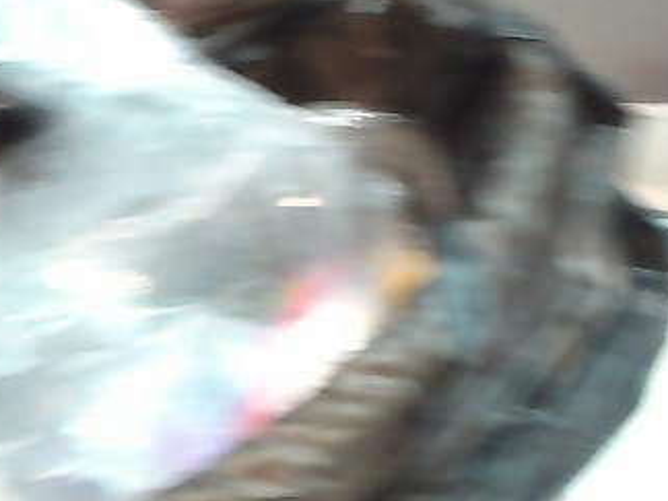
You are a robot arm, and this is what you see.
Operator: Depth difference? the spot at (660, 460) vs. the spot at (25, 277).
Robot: 23.2 cm
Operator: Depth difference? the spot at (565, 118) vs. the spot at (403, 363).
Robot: 5.6 cm
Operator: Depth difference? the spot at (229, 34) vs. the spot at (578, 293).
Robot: 11.4 cm
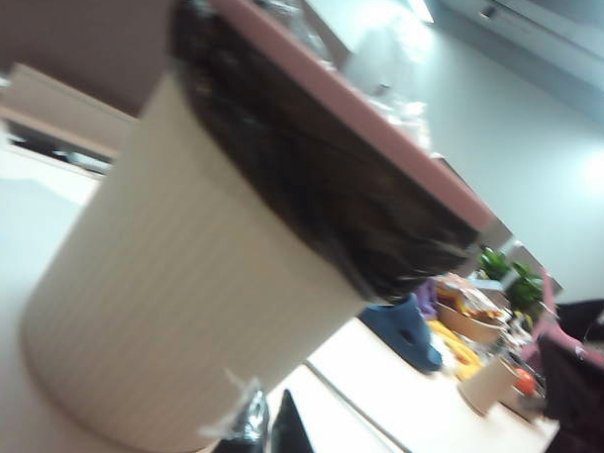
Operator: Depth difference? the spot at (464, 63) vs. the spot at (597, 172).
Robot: 92.0 cm
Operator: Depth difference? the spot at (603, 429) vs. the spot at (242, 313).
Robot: 11.0 cm
